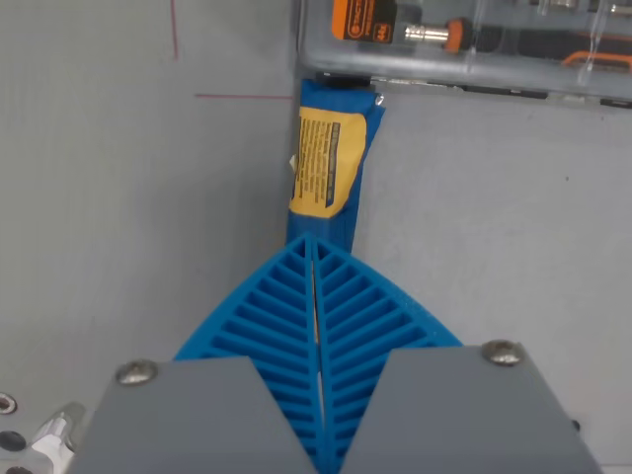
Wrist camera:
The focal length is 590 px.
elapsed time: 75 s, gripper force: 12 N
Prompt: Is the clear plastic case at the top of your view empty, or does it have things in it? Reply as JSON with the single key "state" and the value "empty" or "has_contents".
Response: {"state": "has_contents"}

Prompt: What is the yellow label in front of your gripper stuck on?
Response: The yellow label is on a blue packet.

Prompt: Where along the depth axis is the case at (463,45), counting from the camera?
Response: 9.9 inches.

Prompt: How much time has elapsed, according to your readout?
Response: The elapsed time is 75 s.

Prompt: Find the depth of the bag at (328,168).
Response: 10.4 inches.

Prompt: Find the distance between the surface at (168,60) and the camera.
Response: 10.7 inches.

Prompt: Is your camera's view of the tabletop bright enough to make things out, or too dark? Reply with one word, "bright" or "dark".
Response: bright

